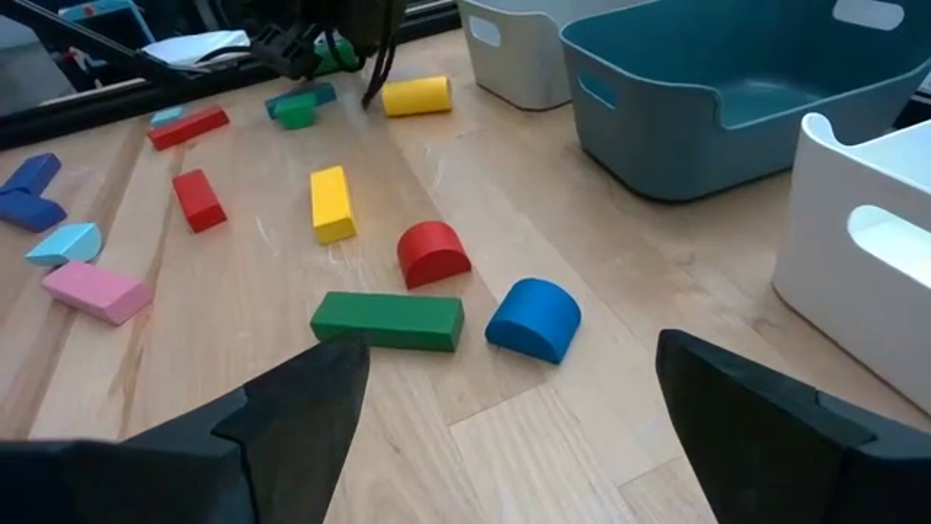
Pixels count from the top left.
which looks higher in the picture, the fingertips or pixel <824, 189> In the picture, pixel <824, 189> appears higher than the fingertips.
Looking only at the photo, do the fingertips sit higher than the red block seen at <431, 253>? No.
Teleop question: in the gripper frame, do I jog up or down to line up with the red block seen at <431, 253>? To aim directly at the red block seen at <431, 253>, the end effector must shift, in its own frame, down.
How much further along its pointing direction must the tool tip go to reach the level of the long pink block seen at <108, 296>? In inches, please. The long pink block seen at <108, 296> is 6.0 in ahead.
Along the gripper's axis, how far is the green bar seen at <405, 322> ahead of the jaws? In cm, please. Something like 10.5 cm.
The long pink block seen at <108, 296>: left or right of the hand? Confirmed: left.
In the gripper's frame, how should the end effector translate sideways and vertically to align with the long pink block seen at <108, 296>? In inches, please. The in-plane displacement from the gripper axis to the long pink block seen at <108, 296> amounts to 8.8 in to the left and 2.3 in down.
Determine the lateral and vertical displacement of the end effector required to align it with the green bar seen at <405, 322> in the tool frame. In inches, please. In the gripper frame, pointing the fingers straight at the green bar seen at <405, 322> calls for a shift of 1.6 in to the left and 2.0 in down.
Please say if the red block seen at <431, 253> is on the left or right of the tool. I'd say left.
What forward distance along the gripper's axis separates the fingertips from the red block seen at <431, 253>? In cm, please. The red block seen at <431, 253> is 14.3 cm ahead.
